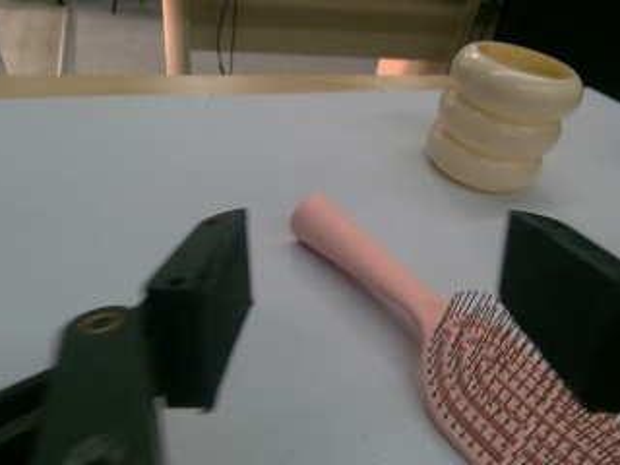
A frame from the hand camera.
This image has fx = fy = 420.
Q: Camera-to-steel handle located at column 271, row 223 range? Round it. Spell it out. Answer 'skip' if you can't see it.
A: skip
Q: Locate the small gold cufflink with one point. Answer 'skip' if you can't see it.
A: skip
